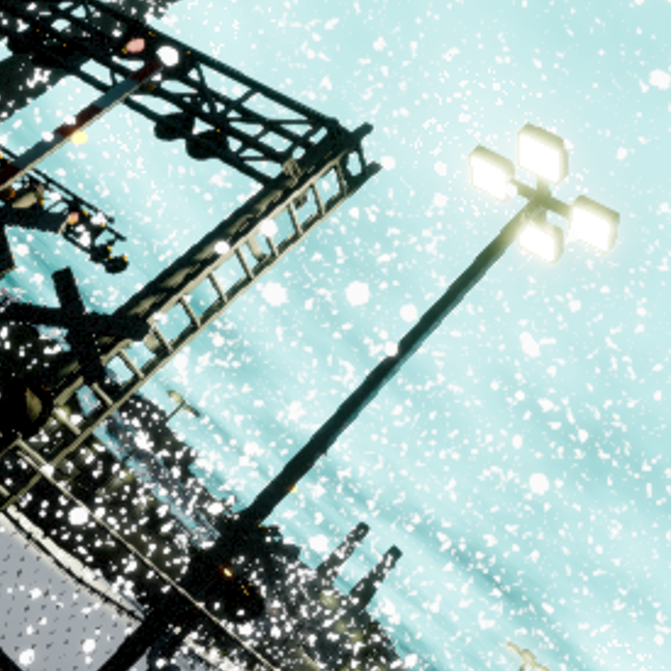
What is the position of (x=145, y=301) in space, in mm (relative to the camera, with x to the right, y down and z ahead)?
(-2239, -485, 10582)

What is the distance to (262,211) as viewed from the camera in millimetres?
10775

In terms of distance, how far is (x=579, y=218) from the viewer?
10485mm

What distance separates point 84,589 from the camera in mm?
42980

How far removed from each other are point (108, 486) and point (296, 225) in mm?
56617

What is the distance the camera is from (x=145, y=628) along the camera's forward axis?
874cm

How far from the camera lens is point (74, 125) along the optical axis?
10801 mm

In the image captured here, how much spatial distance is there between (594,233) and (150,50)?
727cm

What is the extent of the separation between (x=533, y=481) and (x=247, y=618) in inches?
544

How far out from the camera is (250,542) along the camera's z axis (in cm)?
1916

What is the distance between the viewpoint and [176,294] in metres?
10.2

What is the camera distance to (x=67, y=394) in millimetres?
9808

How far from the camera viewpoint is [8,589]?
25.1m

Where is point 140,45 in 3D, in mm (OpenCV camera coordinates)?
(-2807, -4476, 12578)

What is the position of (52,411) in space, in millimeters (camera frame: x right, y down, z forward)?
(-2879, 757, 9344)

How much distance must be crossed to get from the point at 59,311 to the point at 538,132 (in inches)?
248
